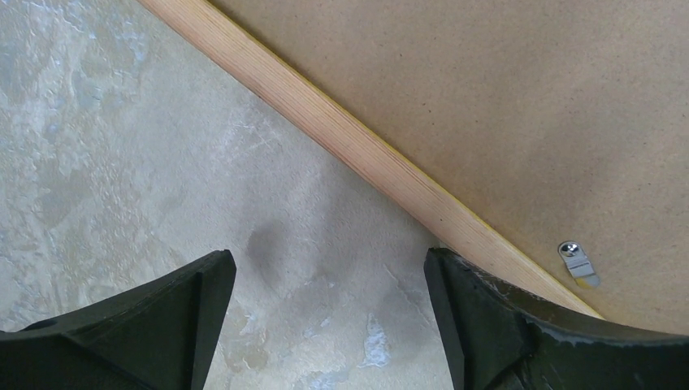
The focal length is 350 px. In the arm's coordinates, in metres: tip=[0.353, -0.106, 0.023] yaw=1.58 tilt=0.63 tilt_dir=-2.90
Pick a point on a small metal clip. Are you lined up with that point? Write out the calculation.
Small metal clip: pixel (578, 263)
Spot straight below the gripper: (335, 250)
Offset right in the picture ≈ 0.096 m
Offset up in the picture ≈ 0.004 m
Picture right, in the arm's axes = (cos(yaw), sin(yaw)) = (cos(1.58), sin(1.58)) = (-0.009, 1.000)
Picture up, in the arm's axes = (-sin(yaw), cos(yaw)) = (-1.000, -0.009)
Move = offset right * picture right + offset up * picture up = 0.096 * (-0.009, 1.000) + 0.004 * (-1.000, -0.009) = (-0.005, 0.096) m
Target = tip + move = (0.353, -0.106) + (-0.005, 0.096) = (0.348, -0.010) m
Distance to move = sqrt((-0.005)^2 + 0.096^2) = 0.096 m
Lined up (within 0.02 m)? 0.096 >= 0.02, so no
